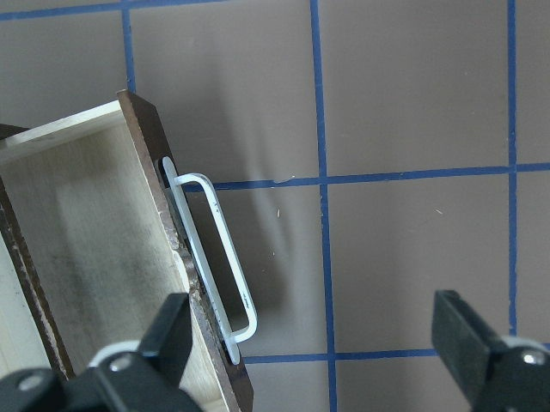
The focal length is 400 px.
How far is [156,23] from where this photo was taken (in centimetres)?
49.4

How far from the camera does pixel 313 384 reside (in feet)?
1.758

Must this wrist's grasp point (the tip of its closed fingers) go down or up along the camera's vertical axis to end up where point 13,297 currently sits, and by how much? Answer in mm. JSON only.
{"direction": "down", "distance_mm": 33}

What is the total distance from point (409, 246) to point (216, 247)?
0.809 ft

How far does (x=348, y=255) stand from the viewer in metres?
0.516

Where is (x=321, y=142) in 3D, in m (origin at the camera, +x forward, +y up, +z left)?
(0.502, 0.077, -0.050)

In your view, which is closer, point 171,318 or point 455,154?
point 171,318

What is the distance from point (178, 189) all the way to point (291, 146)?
0.603ft

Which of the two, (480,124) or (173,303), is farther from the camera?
(480,124)

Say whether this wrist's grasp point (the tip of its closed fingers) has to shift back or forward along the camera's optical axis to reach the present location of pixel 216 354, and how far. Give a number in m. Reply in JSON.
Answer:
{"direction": "forward", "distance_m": 0.190}

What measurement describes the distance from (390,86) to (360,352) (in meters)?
0.343

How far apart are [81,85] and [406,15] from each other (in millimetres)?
410

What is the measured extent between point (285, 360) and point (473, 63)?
0.444 meters

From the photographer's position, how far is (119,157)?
409 mm

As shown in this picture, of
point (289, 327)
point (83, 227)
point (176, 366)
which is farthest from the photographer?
point (289, 327)

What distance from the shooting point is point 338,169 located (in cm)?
50.5

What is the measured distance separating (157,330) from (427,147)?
1.477ft

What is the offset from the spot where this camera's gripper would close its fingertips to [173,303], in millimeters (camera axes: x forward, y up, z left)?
(-21, 4, 49)

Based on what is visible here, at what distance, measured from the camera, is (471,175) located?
501mm

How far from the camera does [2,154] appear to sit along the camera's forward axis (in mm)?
348

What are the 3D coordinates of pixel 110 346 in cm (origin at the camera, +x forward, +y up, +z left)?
(39.6, -14.0, 16.9)

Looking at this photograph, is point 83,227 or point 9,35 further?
point 9,35

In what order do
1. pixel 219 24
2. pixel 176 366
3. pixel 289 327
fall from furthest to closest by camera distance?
pixel 289 327 → pixel 219 24 → pixel 176 366

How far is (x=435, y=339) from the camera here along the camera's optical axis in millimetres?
143

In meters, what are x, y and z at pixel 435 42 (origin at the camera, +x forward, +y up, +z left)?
(0.485, 0.196, -0.185)

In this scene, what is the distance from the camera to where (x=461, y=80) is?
0.489 metres

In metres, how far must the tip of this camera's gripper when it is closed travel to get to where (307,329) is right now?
0.389
